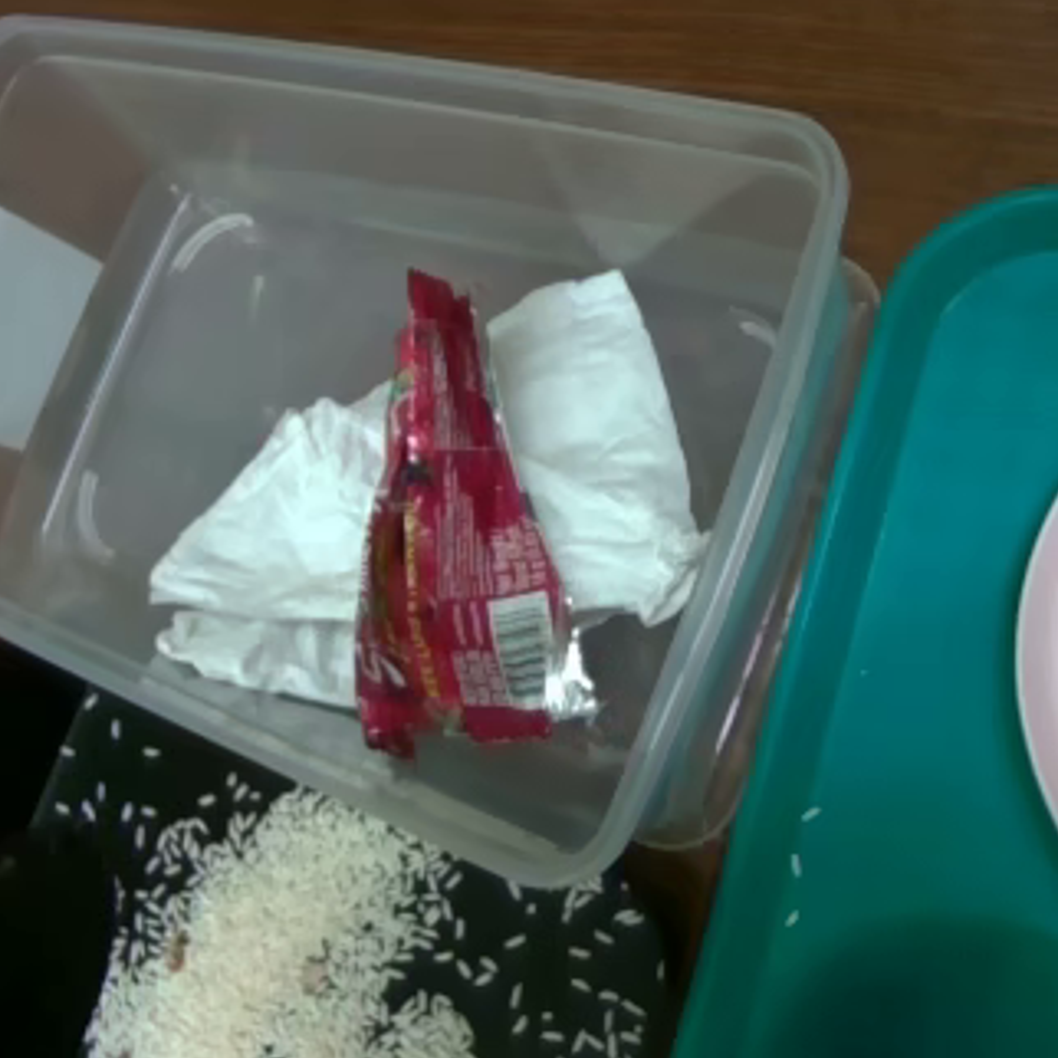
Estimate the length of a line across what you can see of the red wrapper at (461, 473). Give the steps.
True size ≈ 12.3 cm
Opposite edges: (461, 297), (461, 731)
Size in the image = 731 − 297 = 434 px
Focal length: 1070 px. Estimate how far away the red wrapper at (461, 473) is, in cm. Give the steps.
Distance = focal length × true size / size in the image = 1070 × 12.3 / 434 = 30.3 cm
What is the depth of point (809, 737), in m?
0.31
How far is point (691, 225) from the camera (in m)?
0.33
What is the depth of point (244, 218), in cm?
43.2
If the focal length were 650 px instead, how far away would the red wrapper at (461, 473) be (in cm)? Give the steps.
Distance = focal length × true size / size in the image = 650 × 12.3 / 434 = 18.4 cm
